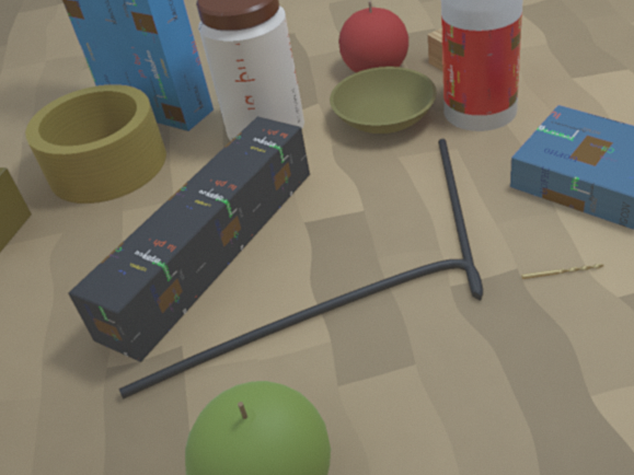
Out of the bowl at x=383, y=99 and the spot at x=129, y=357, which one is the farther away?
The bowl at x=383, y=99.

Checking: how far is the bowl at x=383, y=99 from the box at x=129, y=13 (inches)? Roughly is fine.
~8 in.

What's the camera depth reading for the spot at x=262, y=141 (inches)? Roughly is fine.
~21 in.

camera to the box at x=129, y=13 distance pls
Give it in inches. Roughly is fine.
~22 in.

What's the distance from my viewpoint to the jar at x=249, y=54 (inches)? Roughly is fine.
~21 in.

